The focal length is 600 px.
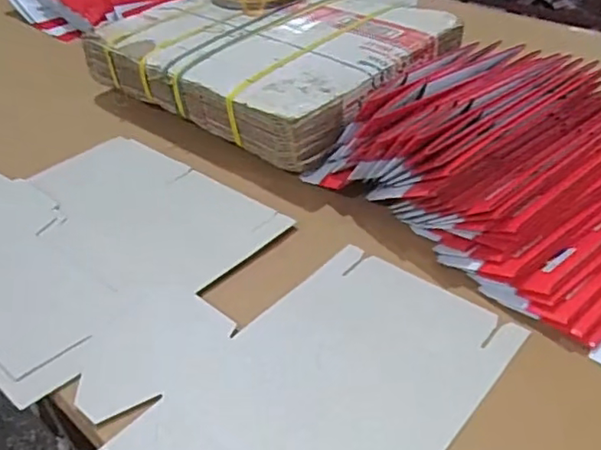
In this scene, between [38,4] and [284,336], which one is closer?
[284,336]

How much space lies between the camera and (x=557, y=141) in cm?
74.8

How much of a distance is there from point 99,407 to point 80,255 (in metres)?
0.230

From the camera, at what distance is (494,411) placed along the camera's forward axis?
0.562m

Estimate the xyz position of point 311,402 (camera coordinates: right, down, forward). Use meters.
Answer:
(0.011, 0.170, 0.582)

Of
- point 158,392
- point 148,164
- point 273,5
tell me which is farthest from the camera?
point 273,5

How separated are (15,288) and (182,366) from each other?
0.789ft

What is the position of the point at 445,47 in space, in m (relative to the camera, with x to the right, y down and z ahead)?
(0.241, -0.296, 0.993)

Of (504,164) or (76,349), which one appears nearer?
(76,349)

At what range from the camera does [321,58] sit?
90.0 centimetres

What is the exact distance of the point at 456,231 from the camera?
0.685 metres

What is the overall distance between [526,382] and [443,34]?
0.609m

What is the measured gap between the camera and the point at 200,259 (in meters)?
0.725

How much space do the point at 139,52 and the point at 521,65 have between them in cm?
58.3

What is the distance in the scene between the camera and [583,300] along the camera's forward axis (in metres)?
0.623

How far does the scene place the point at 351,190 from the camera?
0.822 metres

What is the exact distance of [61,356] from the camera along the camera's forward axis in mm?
613

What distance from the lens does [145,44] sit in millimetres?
980

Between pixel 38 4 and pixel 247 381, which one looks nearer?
pixel 247 381

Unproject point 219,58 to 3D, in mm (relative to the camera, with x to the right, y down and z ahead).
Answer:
(-123, -252, 909)

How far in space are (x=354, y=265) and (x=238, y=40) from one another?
452mm

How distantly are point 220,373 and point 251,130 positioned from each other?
0.379 meters

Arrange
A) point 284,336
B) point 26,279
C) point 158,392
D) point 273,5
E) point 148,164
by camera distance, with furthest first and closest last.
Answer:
point 273,5 > point 148,164 > point 26,279 > point 284,336 > point 158,392
